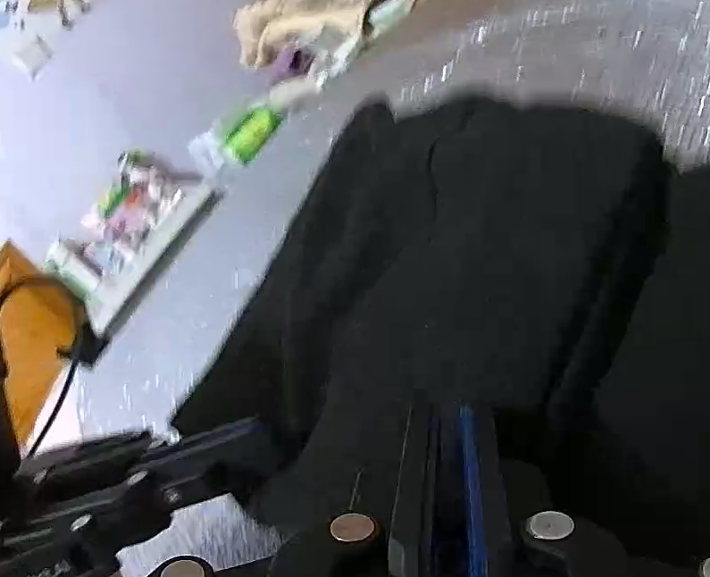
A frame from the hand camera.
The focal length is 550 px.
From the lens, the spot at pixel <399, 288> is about 6.9 in away.
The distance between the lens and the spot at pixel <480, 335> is 5.5 in.
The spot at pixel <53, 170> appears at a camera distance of 54.8 in.
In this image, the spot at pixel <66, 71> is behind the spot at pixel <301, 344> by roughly 45.9 in.
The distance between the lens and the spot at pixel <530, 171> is 6.2 in.
